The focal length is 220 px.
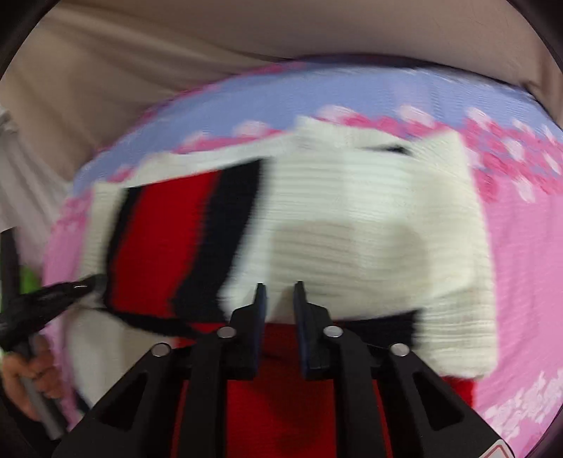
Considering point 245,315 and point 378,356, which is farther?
point 245,315

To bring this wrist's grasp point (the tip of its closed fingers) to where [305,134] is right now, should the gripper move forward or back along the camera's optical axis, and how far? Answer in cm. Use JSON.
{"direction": "forward", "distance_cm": 6.6}

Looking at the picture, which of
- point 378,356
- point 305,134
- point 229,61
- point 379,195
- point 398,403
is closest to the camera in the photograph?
point 398,403

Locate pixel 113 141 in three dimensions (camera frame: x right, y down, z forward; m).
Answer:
(-0.544, -0.315, 0.496)

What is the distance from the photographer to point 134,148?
1.211ft

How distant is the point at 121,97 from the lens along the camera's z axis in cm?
36.4

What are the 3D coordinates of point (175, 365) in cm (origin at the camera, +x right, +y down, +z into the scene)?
(-3.8, 4.5, 6.1)

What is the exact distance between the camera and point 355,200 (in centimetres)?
14.7

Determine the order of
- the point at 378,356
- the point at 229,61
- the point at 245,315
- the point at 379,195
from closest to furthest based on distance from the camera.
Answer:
1. the point at 378,356
2. the point at 245,315
3. the point at 379,195
4. the point at 229,61

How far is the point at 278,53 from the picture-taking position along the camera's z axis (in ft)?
1.00

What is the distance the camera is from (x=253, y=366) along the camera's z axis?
63 mm

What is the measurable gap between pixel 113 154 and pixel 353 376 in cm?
65.2

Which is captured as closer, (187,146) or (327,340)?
(327,340)

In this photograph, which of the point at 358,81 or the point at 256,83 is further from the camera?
the point at 256,83

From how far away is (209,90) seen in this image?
0.39 meters

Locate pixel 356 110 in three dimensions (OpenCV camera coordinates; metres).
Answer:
(0.089, -0.153, 0.218)

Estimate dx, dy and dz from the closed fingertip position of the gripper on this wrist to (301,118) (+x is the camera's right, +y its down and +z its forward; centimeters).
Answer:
(2.2, -18.3, 10.8)

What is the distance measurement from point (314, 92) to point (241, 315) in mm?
295

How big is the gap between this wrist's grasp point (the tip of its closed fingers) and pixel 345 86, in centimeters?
28.9

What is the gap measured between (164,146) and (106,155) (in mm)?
360

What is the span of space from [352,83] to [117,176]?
1.534 ft

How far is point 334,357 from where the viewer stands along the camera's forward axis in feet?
0.22

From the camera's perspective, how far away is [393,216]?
13.8 cm

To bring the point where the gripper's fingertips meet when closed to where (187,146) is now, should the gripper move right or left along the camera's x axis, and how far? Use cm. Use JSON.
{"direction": "left", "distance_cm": 14.5}

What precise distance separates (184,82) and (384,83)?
0.43 m

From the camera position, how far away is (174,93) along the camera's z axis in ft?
1.36

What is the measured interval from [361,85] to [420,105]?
0.09 metres
